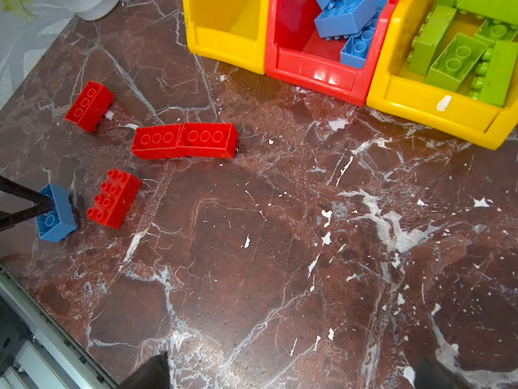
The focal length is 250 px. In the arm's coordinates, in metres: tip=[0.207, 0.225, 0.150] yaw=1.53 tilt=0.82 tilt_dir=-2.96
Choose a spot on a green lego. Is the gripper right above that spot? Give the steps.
Green lego: pixel (494, 71)
Where the gripper would land: (321, 337)
Gap right in the picture: about 0.167 m
Gap up in the picture: about 0.208 m
Picture right, in the arm's axes = (cos(yaw), sin(yaw)) = (cos(1.53), sin(1.53)) = (0.041, 0.999)
Picture up, in the arm's axes = (-sin(yaw), cos(yaw)) = (-0.999, 0.041)
Move = gap right * picture right + gap up * picture up = 0.167 * (0.041, 0.999) + 0.208 * (-0.999, 0.041) = (-0.201, 0.175) m
Goal = tip + move = (0.207, 0.225) + (-0.201, 0.175) = (0.006, 0.400) m
Length of the move = sqrt((-0.201)^2 + 0.175^2) = 0.267 m
Lined up (within 0.02 m)? 0.267 >= 0.02, so no
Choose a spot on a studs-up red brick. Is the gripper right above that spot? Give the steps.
Studs-up red brick: pixel (120, 188)
Where the gripper would land: (321, 337)
Gap right in the picture: about -0.228 m
Gap up in the picture: about 0.153 m
Picture right, in the arm's axes = (cos(yaw), sin(yaw)) = (cos(1.53), sin(1.53)) = (0.041, 0.999)
Picture up, in the arm's axes = (-sin(yaw), cos(yaw)) = (-0.999, 0.041)
Move = gap right * picture right + gap up * picture up = -0.228 * (0.041, 0.999) + 0.153 * (-0.999, 0.041) = (-0.162, -0.221) m
Goal = tip + move = (0.207, 0.225) + (-0.162, -0.221) = (0.045, 0.004) m
Length of the move = sqrt((-0.162)^2 + (-0.221)^2) = 0.274 m
Lined up (within 0.02 m)? 0.274 >= 0.02, so no
